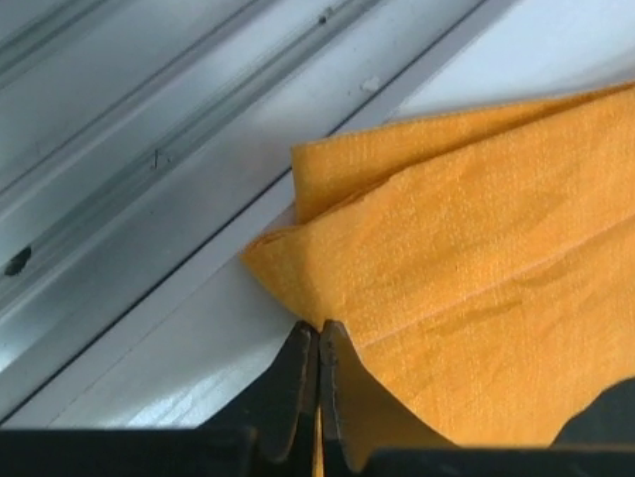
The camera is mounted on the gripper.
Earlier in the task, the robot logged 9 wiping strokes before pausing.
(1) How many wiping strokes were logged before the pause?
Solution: The robot logged 9 wiping strokes before pausing.
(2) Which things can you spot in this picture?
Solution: I can see a folded orange cloth, dark gripper jaws, a grooved metal rail and a pale, shiny surface.
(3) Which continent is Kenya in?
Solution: Africa
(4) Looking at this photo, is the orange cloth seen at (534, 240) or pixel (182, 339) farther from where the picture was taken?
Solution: The orange cloth seen at (534, 240)
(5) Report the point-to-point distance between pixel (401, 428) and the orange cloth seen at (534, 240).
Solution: 16.1 cm
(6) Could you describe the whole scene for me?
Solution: A folded orange cloth lies across the right side, with the dark tips of a gripper at its lower left edge. To the upper left, grooved silvery metal runs diagonally beside a pale, shiny surface. A dark patch shows in the lower right corner.
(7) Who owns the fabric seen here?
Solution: Can't tell from the photo.
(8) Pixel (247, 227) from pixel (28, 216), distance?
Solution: 5.0 cm
